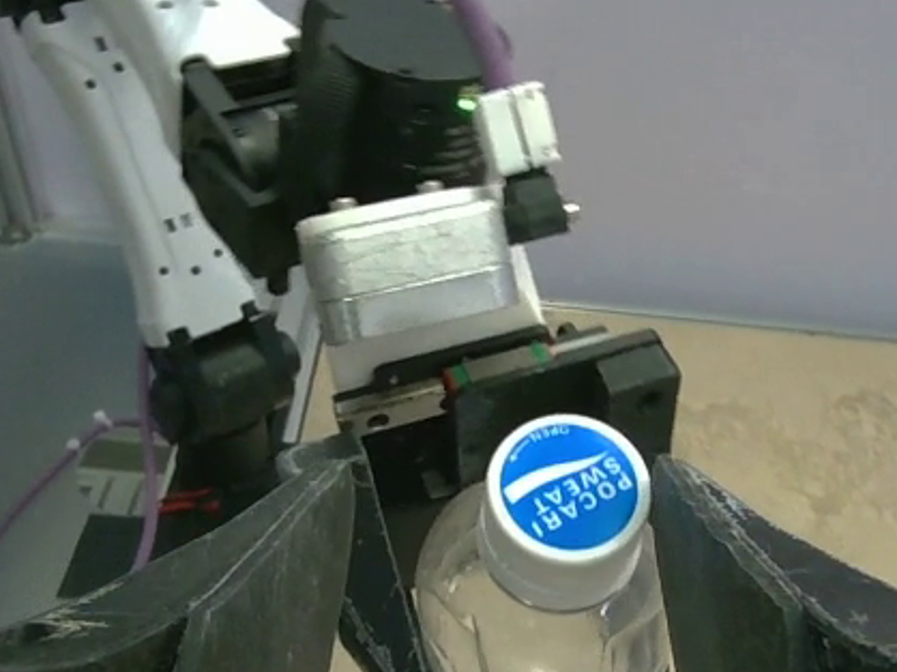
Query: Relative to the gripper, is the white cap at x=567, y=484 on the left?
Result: no
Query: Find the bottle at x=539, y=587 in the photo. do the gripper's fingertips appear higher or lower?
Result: higher
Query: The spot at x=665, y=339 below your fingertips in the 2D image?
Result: no
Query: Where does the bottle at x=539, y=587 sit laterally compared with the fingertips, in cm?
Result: right by 0.7 centimeters
